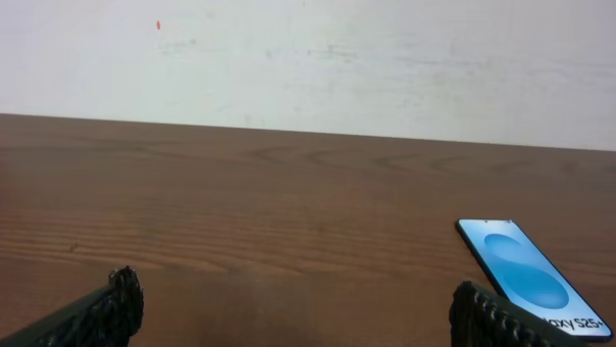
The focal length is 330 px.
> How far is the phone displaced sideways from the gripper fingers?
A: 220 mm to the left B: 220 mm to the right
B: 220 mm to the right
> Distance from the jaw tips to the phone along the approach axis?
A: 168 mm B: 79 mm
A: 168 mm
